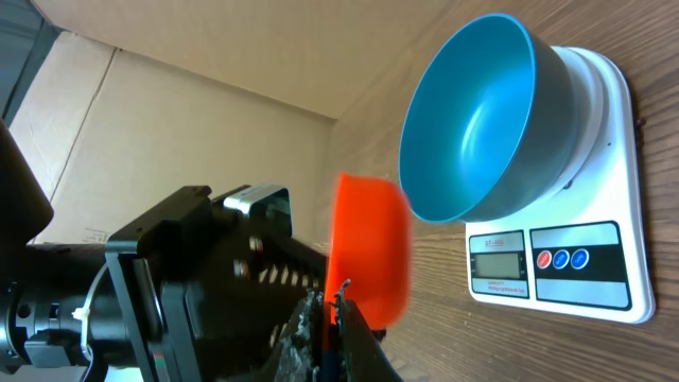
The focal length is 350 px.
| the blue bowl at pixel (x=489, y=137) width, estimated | 15.3 cm |
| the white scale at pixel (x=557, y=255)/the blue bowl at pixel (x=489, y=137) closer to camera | The white scale |
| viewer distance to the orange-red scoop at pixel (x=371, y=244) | 11.4 cm |
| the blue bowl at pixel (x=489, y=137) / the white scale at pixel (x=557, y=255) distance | 12.3 cm |
